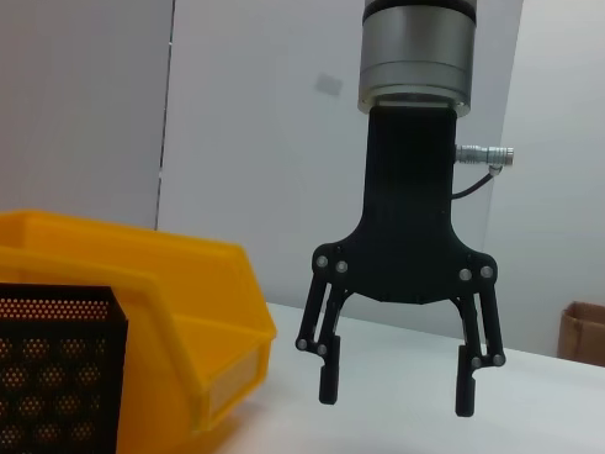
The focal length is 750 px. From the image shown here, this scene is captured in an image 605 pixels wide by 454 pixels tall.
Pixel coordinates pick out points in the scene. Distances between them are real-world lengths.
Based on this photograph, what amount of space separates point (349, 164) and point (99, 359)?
1.812ft

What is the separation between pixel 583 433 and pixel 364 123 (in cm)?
42.7

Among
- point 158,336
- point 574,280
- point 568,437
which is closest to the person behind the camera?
point 158,336

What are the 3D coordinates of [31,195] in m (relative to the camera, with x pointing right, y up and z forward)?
(-0.251, 0.029, 0.708)

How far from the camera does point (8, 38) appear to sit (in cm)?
65.4

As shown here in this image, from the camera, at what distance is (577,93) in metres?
2.617

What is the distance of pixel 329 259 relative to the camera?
38.2cm

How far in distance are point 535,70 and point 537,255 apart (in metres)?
0.655

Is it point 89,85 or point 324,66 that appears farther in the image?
point 324,66

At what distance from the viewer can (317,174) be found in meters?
0.893

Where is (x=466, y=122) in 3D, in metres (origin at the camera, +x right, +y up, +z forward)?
(0.183, 0.117, 0.844)

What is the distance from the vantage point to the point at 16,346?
355 mm

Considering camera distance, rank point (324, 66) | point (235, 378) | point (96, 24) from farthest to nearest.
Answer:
point (324, 66), point (96, 24), point (235, 378)

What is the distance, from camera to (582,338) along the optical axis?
8.134 ft

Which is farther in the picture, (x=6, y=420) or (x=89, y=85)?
(x=89, y=85)

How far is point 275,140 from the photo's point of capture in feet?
2.958

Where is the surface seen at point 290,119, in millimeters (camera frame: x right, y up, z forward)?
(-14, 128, 894)

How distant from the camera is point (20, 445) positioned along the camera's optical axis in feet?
1.195

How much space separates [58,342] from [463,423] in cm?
34.1

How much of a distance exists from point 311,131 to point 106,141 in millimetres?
232

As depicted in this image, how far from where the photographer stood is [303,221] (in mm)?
904

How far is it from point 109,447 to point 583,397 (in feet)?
1.520

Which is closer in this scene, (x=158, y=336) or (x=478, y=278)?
(x=478, y=278)
